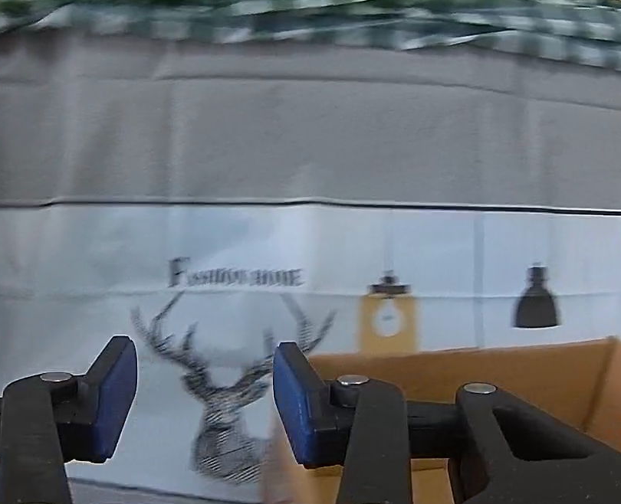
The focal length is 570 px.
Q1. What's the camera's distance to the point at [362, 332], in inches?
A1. 21.9 in

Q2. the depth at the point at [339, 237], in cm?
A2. 56.4 cm

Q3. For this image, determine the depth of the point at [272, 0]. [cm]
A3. 52.7 cm

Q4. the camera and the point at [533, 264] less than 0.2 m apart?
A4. nope

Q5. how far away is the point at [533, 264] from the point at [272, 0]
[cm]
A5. 38.2 cm

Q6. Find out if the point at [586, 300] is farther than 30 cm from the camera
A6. yep

